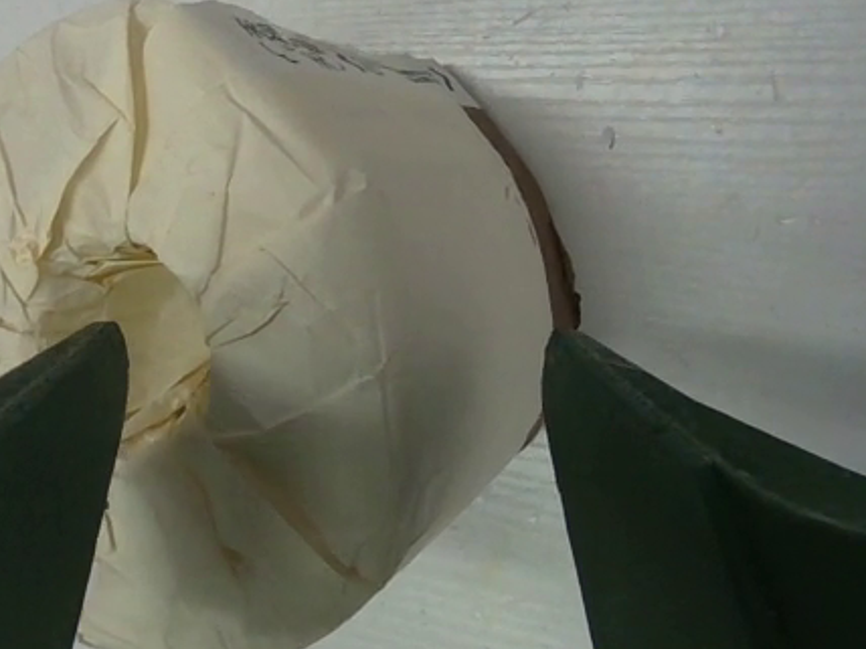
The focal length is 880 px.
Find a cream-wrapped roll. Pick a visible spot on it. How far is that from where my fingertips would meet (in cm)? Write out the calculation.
Where the fingertips would meet: pixel (331, 345), depth: about 14.9 cm
Cream-wrapped roll: pixel (221, 182), depth: about 13.4 cm
Ahead = object depth - fingertip depth = 13.4 - 14.9 = -1.5 cm
Right of the fingertips: about -1.6 cm
Down from the fingertips: about -2.6 cm
Straight-line distance = sqrt(ahead^2 + right^2 + down^2) = sqrt((-1.5)^2 + (-1.6)^2 + (-2.6)^2) = 3.4 cm
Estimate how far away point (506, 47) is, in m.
0.230
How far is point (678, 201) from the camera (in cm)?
21.3
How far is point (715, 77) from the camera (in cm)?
20.7
